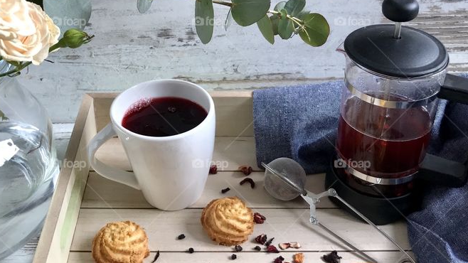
A grasp on the white ceramic mug requires a jaw opening of about 0.098 m.
The white ceramic mug sits 0.686 m from the camera.
Along the camera's viewing axis, the french press is 0.717 m out.
The french press black handle at pixel (465, 97) has a depth from the camera of 0.673 m.
By my estimate, the metal tea infuser ball is 0.733 m from the camera.
